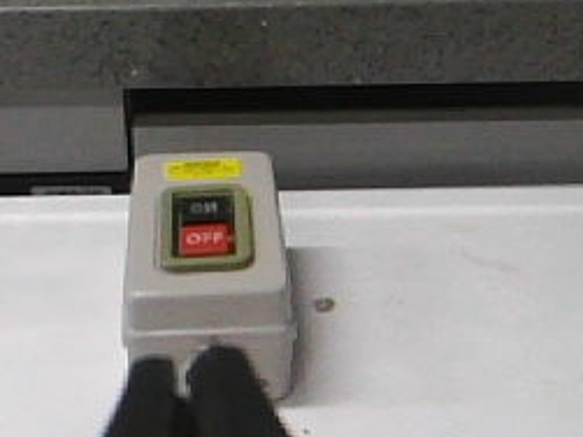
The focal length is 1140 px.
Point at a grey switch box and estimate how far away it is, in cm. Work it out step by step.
Location: (203, 270)
Edges: (126, 275), (289, 275)
Apparent size = 289 - 126 = 163 px
True size ≈ 5.6 cm
Distance from the camera = focal length * true size / apparent size = 1140 * 5.6 / 163 = 39.2 cm
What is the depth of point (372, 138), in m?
0.530
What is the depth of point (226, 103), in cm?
53.2
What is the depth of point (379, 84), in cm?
52.0
